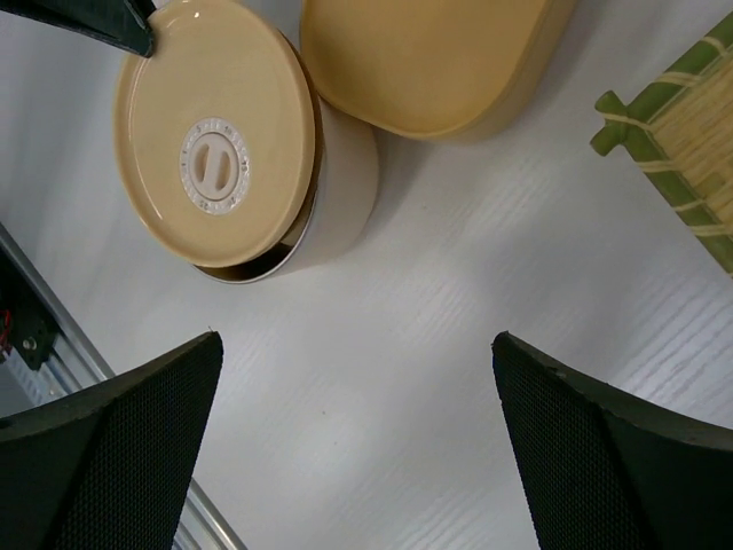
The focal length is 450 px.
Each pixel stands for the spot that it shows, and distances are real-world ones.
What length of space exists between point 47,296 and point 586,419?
19.86 inches

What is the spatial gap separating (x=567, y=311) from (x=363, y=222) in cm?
11.2

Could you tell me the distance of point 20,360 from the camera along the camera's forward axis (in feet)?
1.605

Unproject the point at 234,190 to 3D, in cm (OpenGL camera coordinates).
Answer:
(-5.9, 4.0, -20.1)

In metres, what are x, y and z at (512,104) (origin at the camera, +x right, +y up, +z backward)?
(0.060, 0.072, -0.183)

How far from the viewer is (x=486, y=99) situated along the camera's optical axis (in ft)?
0.551

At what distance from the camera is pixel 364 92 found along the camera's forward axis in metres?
0.194

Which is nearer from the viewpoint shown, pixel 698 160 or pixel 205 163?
pixel 698 160

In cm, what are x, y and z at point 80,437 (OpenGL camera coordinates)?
(-4.8, -2.7, -7.4)

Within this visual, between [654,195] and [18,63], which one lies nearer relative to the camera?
[654,195]

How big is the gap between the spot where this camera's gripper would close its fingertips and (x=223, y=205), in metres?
0.100

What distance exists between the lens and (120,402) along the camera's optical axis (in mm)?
87

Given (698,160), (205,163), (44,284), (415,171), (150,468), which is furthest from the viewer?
(44,284)

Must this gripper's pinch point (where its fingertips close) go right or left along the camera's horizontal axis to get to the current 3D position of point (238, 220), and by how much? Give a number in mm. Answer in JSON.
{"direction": "left", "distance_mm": 54}

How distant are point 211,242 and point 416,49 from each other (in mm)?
125

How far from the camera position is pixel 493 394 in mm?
236

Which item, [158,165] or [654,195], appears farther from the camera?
[158,165]

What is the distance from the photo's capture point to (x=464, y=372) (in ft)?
0.794

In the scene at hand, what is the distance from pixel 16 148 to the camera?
0.430 metres

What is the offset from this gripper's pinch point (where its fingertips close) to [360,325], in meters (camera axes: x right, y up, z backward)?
(0.000, -0.008, -0.121)

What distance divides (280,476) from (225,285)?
144 millimetres

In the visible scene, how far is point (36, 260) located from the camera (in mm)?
446

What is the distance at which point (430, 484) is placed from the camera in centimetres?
26.4

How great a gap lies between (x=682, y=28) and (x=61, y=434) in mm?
236

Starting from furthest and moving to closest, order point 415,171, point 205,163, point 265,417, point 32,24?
1. point 32,24
2. point 265,417
3. point 415,171
4. point 205,163

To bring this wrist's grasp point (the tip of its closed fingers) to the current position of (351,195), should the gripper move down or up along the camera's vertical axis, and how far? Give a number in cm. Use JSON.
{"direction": "up", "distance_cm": 6.1}
